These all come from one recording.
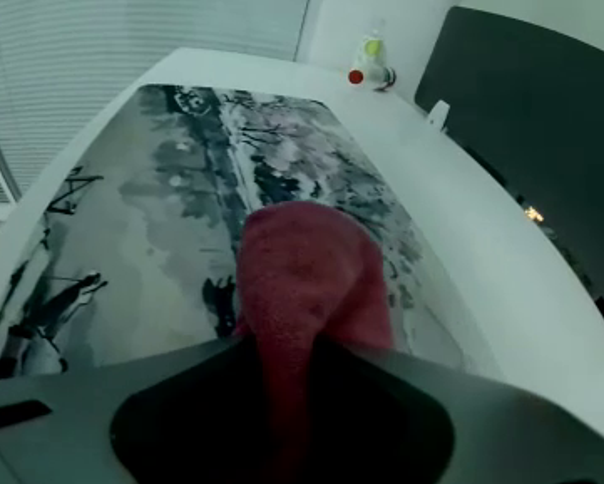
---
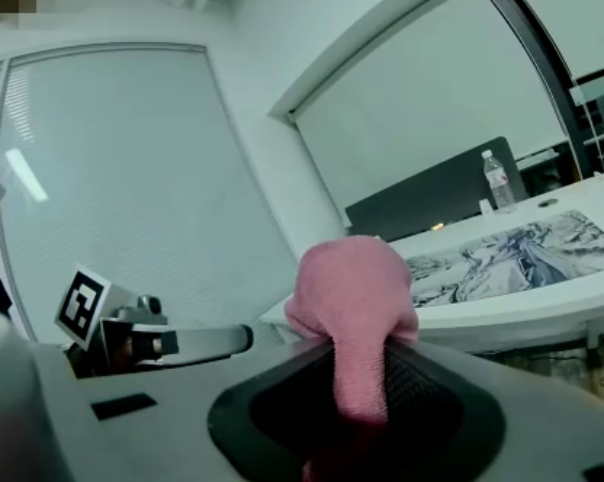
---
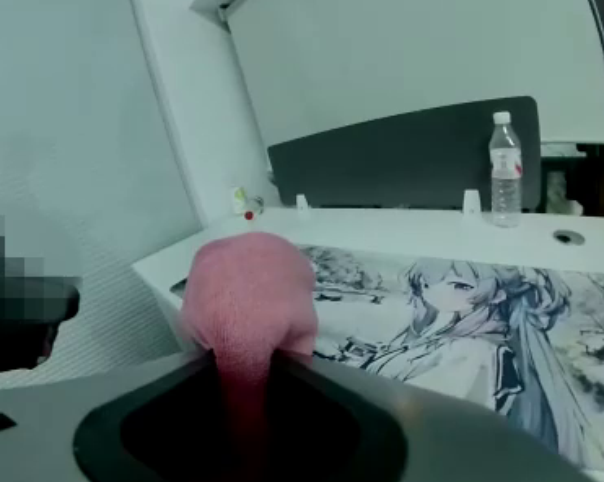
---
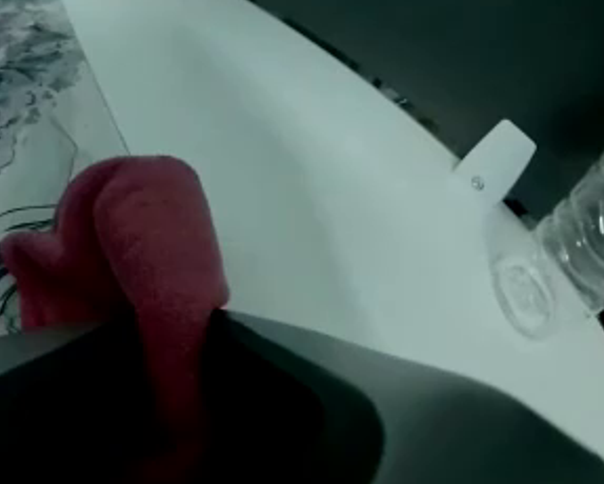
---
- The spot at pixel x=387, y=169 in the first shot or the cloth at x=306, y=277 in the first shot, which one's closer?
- the cloth at x=306, y=277 in the first shot
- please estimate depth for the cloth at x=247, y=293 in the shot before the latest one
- 108 mm
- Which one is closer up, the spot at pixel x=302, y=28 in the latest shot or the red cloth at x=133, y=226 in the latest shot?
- the red cloth at x=133, y=226 in the latest shot
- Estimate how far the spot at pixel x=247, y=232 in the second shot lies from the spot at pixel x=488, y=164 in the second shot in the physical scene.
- 1081 mm
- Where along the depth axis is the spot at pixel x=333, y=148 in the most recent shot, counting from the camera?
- 231 mm
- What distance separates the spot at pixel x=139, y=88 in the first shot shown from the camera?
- 290 mm
